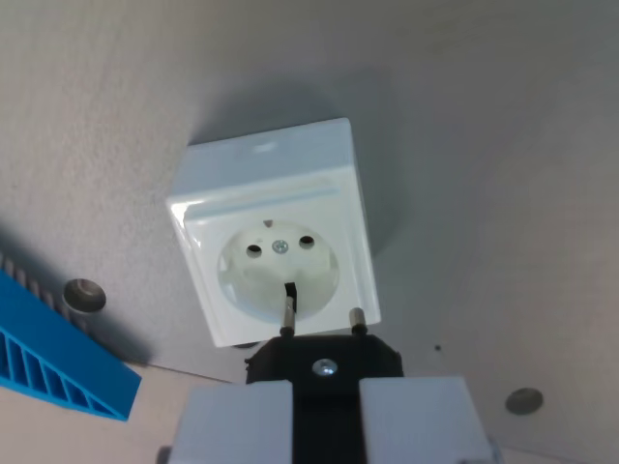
Prompt: What is the distance between the camera and the black plug at 324,360? Roughly is fine.
Response: 116 mm.

Prompt: Please tell me the depth of the surface at 26,23 as seen from the camera. Roughly is fine.
Response: 202 mm.

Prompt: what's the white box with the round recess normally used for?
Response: It supplies mains power to electrical devices.

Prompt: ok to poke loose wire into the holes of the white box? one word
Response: No

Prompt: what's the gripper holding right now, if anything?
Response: It's holding a black two-pin plug.

Prompt: Is the surface at 521,417 more in the foreground than the surface at 430,130? Write 1 for yes and 0 for no.
Response: 0

